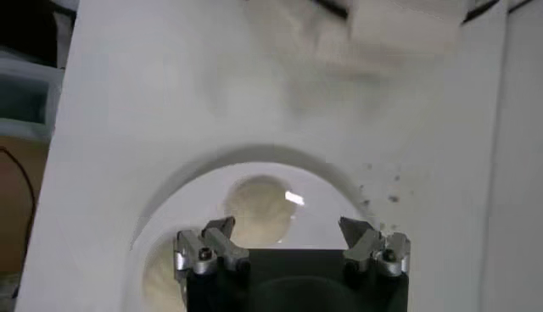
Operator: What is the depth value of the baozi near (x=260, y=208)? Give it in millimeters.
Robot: About 347 mm.
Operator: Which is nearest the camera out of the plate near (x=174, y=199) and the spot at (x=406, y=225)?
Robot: That would be the plate near (x=174, y=199).
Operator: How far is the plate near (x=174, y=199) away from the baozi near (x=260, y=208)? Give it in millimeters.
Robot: Approximately 102 mm.
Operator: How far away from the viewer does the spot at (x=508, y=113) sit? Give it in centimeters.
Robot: Depth: 39.3 cm.
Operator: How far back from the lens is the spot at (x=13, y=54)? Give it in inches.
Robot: It's roughly 28.5 in from the lens.
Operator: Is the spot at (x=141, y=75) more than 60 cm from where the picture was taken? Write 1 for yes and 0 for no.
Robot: 0
